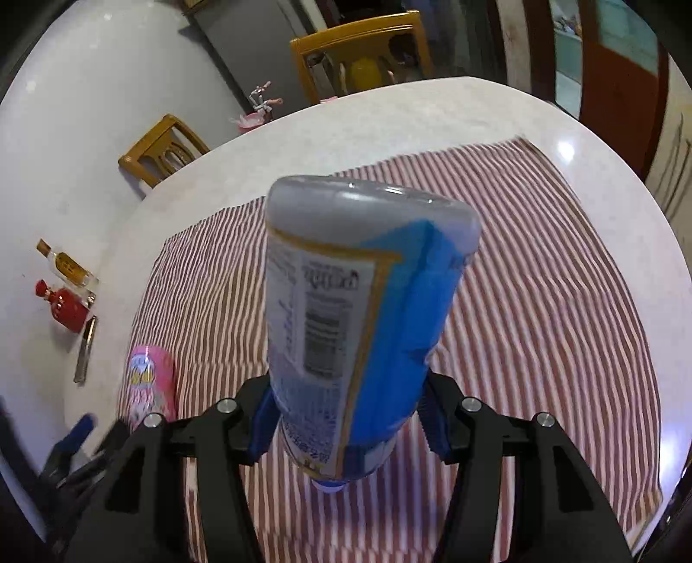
Between the spot at <252, 289> and the spot at <166, 272>, the nearer to the camera turns out to be the spot at <252, 289>.
The distance separating the spot at <287, 140> and the spot at <472, 182> is roughly 36.0 centimetres.
Straight-line distance, the spot at <347, 123> to the spot at <252, 289>: 34.2 centimetres.
